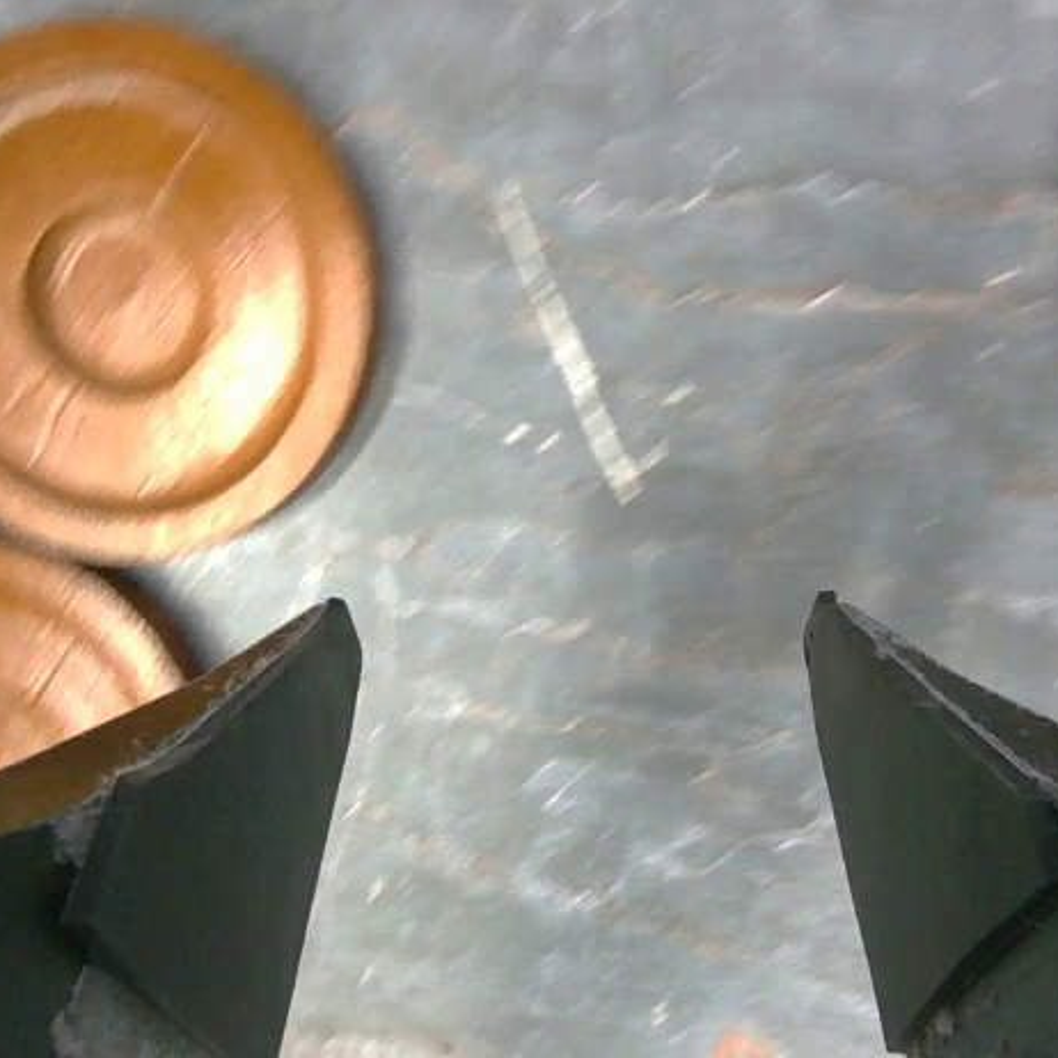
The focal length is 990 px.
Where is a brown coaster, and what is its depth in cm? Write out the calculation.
Pixel: (120, 255)
Opposite edges: (45, 28), (193, 545)
Apparent size = sqrt((193 - 45)**2 + (545 - 28)**2) = 538 px
Actual size ~ 10.8 cm
Distance from the camera = focal length * actual size / apparent size = 990 * 10.8 / 538 = 19.9 cm
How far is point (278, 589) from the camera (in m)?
0.221
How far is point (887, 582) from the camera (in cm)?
21.1
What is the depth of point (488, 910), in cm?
23.0
